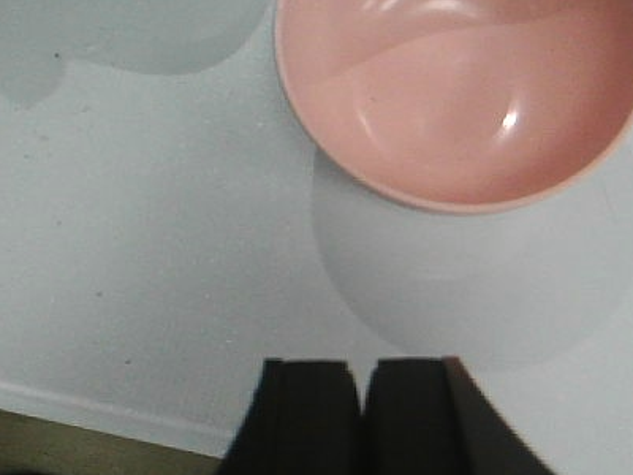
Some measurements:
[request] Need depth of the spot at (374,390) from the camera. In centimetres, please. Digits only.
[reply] 10.3
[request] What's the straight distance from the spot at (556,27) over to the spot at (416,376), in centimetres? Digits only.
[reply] 22.8
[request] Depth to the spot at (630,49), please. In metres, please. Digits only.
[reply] 0.269
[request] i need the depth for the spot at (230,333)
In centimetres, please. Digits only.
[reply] 30.3
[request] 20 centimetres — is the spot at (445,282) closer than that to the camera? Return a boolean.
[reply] false
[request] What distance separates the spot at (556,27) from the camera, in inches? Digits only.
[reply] 11.6
